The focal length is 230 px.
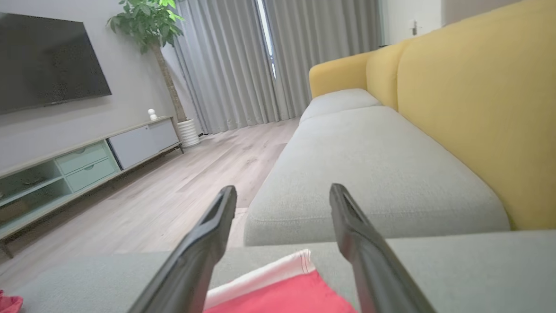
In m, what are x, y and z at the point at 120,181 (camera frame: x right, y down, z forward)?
(-1.674, 0.265, 2.461)

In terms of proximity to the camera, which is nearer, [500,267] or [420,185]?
[500,267]

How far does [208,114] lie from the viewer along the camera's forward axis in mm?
3911

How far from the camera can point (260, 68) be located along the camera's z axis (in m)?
3.517

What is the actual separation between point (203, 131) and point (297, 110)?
166.0cm

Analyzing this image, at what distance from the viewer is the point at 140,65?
2.986 m

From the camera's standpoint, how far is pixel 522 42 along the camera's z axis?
40.9cm

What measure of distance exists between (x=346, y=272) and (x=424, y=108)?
860 mm

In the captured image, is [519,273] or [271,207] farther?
[271,207]

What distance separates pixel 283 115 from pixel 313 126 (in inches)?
99.08

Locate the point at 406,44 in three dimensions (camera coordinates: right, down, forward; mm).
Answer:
(701, -613, 1298)

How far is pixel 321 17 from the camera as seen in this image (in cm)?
312.6

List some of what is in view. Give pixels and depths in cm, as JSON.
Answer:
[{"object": "plant", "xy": [149, 13], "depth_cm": 268.8}, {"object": "low cabinet", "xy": [71, 169], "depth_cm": 176.4}, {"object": "dark TV", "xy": [33, 65], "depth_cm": 181.8}, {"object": "sofa", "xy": [378, 164], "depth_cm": 59.9}]

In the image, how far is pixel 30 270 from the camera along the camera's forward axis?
1.171m

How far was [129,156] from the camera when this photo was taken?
2247mm

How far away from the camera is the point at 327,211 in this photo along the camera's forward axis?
503 mm

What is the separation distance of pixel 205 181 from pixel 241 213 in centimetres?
70.3

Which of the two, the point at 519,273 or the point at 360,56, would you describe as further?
the point at 360,56
